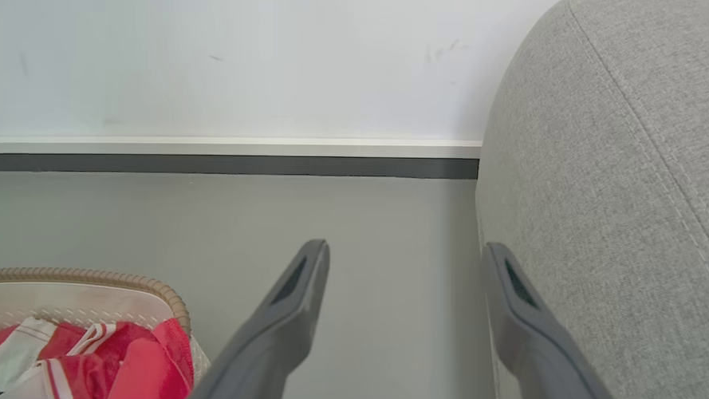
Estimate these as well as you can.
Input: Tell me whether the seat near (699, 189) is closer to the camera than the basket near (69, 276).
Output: Yes
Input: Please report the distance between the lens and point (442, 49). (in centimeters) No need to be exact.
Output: I'd say 48 cm.
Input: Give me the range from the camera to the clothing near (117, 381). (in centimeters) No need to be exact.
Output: Roughly 26 cm from the viewpoint.
